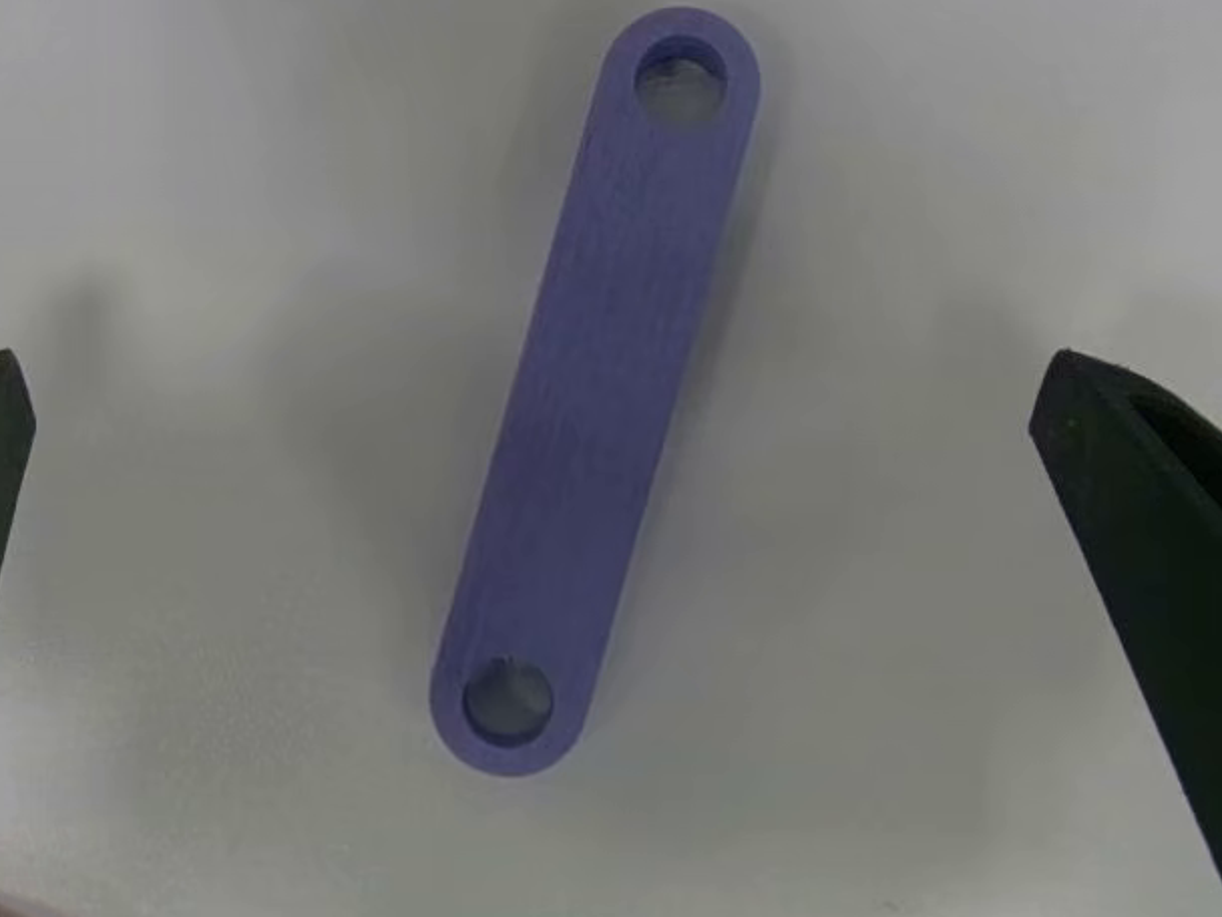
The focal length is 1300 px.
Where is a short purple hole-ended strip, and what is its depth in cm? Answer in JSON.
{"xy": [593, 389], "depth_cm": 14.4}
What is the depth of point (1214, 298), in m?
0.149
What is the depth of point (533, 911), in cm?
15.2
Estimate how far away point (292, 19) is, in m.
0.160
